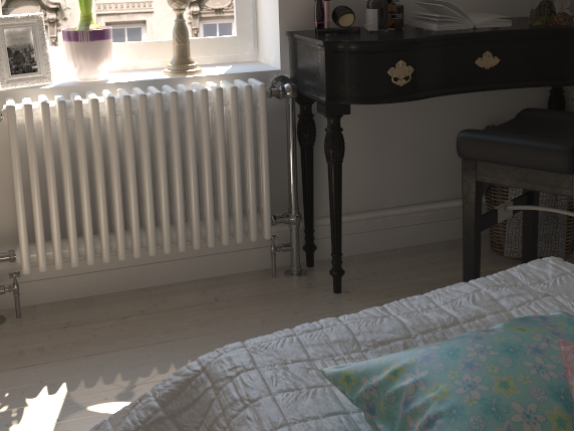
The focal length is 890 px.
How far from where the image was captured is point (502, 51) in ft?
9.15

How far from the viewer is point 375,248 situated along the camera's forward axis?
3.25 metres

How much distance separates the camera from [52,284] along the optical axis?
114 inches

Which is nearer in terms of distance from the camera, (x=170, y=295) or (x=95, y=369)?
(x=95, y=369)

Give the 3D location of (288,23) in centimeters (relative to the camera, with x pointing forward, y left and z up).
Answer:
(293, 0, 64)

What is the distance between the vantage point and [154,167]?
9.42ft

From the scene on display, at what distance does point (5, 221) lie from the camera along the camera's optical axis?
281 centimetres

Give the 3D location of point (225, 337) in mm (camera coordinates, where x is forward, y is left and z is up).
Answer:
(2625, 178, -348)

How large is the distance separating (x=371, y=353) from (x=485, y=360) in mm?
340

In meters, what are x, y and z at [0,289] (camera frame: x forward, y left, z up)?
(2.76, 0.87, -0.22)

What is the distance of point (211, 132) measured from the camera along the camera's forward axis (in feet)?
9.40

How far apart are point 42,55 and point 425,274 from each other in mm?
1449

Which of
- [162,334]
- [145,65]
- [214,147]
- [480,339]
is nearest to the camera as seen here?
[480,339]

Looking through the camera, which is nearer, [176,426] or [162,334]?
[176,426]

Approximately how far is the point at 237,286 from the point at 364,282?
1.39ft

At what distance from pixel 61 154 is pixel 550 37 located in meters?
1.58

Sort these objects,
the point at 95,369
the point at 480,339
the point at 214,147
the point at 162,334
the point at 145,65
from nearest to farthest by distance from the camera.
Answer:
the point at 480,339 → the point at 95,369 → the point at 162,334 → the point at 214,147 → the point at 145,65

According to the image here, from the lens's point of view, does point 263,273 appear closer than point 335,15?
No

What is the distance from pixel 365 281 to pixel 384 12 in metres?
0.89

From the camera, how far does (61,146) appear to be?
2643 millimetres

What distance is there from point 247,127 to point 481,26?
33.0 inches

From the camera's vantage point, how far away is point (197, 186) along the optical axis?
2810 millimetres

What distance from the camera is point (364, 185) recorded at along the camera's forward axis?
3185 millimetres
